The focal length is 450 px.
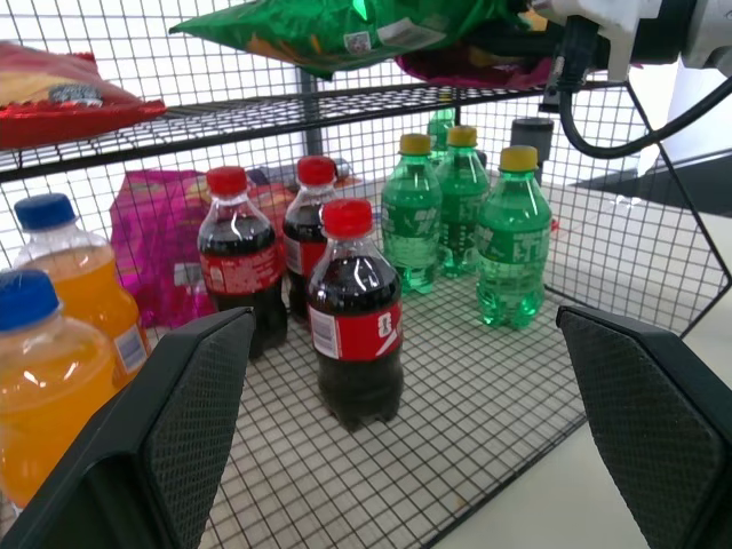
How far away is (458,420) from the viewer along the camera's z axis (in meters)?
0.321

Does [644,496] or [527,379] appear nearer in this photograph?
[644,496]

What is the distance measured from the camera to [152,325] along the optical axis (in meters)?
0.436

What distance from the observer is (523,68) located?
0.271 m

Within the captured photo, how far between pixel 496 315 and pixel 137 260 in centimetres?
35.0

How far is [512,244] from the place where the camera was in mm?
367

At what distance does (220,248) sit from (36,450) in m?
0.174

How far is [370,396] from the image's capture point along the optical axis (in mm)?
301

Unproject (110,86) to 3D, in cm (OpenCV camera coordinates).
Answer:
(-9.8, -7.5, 17.2)

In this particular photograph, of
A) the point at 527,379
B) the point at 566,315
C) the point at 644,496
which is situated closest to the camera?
the point at 644,496

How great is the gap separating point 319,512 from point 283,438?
0.216 ft

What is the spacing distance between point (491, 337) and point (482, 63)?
0.759 feet

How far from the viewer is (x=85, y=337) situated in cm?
20.7

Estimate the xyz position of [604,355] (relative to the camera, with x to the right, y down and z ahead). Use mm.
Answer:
(46, 14, 84)

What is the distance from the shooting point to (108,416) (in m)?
0.062

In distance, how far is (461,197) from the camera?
0.457 metres

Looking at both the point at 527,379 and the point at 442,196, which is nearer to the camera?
the point at 527,379

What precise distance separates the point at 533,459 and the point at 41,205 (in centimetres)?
34.8

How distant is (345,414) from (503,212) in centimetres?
20.3

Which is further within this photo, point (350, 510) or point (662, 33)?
point (350, 510)

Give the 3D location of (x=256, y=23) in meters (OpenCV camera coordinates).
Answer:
(-0.062, -0.148, 0.255)

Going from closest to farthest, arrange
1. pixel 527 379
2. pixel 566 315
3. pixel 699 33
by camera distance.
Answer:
pixel 566 315, pixel 699 33, pixel 527 379

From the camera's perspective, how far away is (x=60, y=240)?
28.1cm
